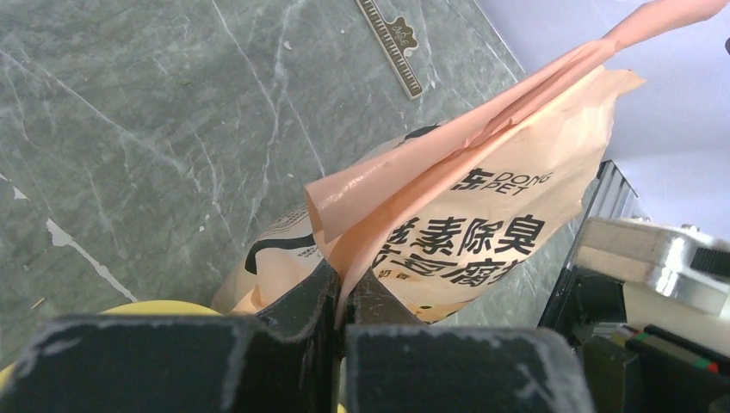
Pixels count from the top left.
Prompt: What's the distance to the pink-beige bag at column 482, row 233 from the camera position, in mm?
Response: about 160 millimetres

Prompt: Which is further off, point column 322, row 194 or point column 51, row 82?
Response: point column 51, row 82

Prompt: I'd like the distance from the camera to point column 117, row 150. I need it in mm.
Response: about 285 millimetres

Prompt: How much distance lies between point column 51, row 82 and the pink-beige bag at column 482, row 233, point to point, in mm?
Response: about 323 millimetres

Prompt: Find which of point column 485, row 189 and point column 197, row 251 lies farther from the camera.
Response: point column 197, row 251

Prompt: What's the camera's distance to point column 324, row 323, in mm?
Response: about 76 millimetres

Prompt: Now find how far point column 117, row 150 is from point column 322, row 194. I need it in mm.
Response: about 260 millimetres

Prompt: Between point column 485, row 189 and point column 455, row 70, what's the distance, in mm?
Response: about 418 millimetres

